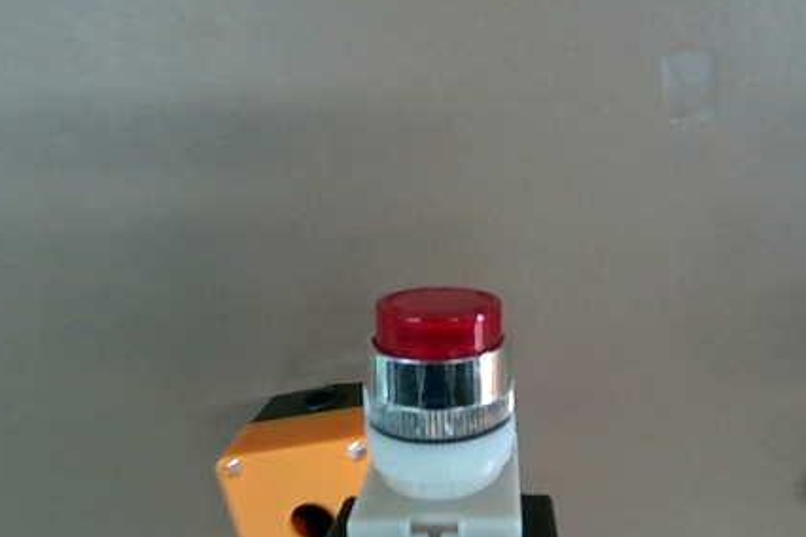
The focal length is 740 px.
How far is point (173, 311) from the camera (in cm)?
37.2
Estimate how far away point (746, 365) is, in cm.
36.2
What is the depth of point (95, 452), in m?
0.397
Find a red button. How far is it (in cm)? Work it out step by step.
Position in the image: (422, 324)
Edge pixels: (377, 324), (500, 324)
Size in the image = 500 - 377 = 123 px
Real size ~ 2.3 cm
Distance from the camera = focal length * real size / size in the image = 740 * 2.3 / 123 = 13.8 cm
